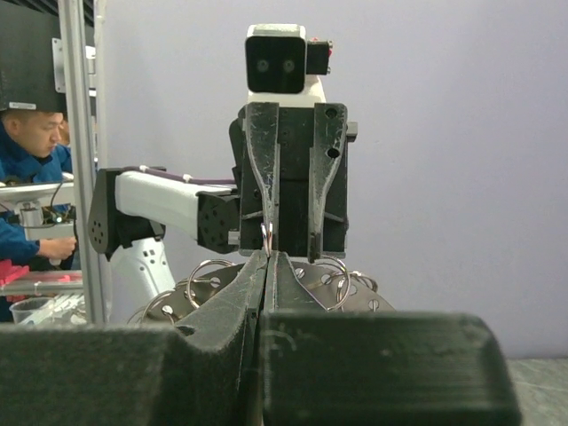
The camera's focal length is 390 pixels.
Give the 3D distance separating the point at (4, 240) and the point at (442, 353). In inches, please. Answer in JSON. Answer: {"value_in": 55.6}
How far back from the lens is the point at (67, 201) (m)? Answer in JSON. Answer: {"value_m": 0.871}
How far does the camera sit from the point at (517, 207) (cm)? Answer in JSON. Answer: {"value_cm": 78.4}
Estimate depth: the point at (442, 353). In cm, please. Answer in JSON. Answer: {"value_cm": 3.2}
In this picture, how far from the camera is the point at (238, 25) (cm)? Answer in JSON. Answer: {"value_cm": 72.2}
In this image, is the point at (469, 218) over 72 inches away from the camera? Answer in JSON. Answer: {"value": false}
